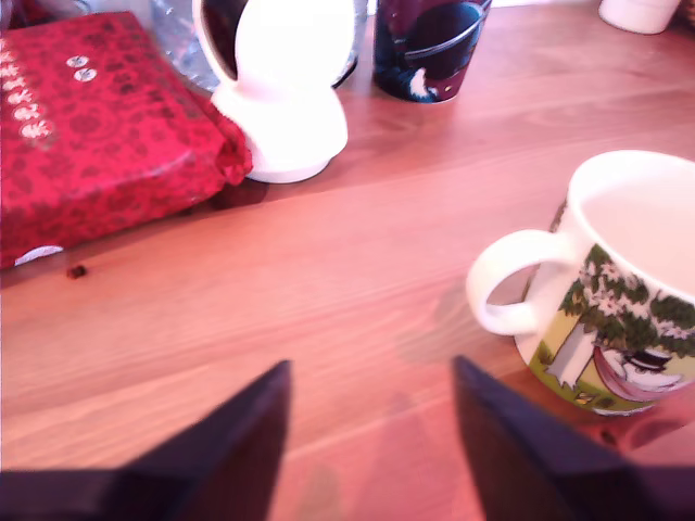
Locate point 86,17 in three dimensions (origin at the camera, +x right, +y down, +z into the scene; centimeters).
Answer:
(-15.2, -14.2, 28.2)

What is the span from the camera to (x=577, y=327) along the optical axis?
0.591 feet

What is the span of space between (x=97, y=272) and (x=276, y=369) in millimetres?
149

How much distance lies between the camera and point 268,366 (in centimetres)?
20.6

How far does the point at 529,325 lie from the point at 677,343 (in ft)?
0.176

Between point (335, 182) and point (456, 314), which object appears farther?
point (335, 182)

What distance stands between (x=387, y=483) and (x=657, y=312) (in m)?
0.108

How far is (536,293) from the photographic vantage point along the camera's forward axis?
0.200m

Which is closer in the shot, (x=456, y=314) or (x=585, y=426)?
(x=585, y=426)

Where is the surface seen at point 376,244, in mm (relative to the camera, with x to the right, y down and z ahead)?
(14, -11, 260)

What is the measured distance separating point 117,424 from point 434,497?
0.392 ft

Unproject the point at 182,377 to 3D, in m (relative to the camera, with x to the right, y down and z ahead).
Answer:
(-0.068, 0.046, 0.199)

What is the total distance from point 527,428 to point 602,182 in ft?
0.465

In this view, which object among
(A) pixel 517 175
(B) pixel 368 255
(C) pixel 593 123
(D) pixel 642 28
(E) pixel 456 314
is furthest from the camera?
(D) pixel 642 28

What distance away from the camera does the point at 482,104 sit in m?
0.371

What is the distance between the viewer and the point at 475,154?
0.326m

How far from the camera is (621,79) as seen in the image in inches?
16.61

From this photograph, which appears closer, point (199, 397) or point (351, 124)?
point (199, 397)

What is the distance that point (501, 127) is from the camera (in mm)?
351

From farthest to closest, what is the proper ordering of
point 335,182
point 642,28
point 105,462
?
point 642,28
point 335,182
point 105,462

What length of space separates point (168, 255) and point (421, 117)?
203mm

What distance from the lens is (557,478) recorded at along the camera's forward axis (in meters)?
0.073

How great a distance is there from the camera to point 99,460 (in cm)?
17.5
